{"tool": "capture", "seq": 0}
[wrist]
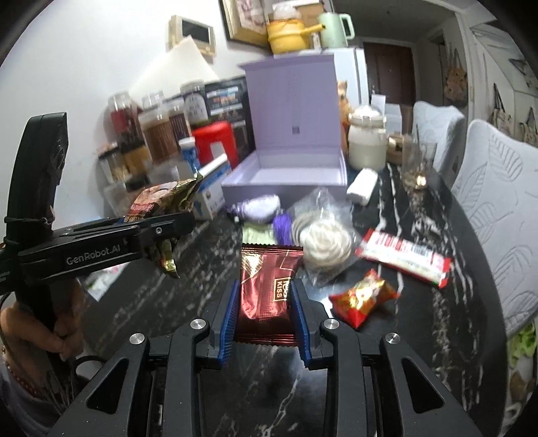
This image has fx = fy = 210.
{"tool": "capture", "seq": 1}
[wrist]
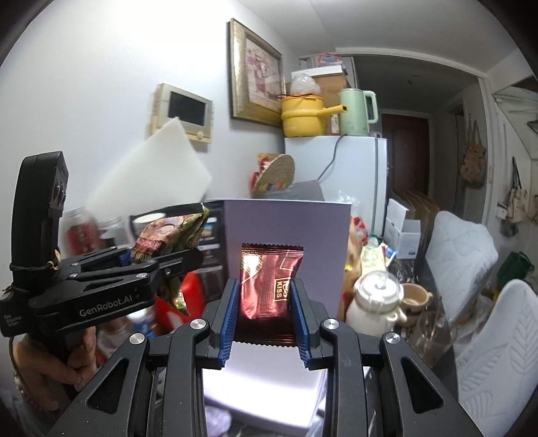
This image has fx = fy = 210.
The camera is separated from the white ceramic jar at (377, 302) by 27.5 centimetres.
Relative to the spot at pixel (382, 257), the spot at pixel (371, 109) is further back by 21.2 centimetres.
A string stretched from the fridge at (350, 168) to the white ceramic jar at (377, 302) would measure 75.9 centimetres.
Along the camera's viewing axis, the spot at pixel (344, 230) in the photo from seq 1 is 30.9 centimetres out.
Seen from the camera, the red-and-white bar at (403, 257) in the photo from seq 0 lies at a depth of 22.4 centimetres.
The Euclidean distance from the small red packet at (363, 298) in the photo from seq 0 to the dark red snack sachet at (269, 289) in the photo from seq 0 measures 10.9 centimetres.
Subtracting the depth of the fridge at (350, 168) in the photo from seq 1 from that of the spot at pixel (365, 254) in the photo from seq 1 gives -29.1 centimetres.
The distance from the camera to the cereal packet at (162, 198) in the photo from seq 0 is 15.1 centimetres.
